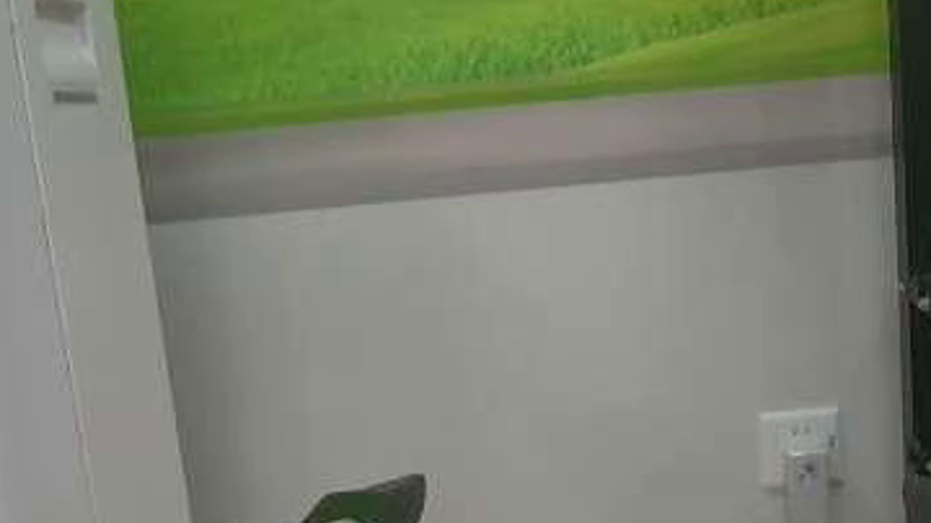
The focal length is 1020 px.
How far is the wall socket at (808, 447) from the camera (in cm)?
109.3
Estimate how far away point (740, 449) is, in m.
1.076
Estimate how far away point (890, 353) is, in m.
1.065
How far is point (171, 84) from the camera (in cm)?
99.4
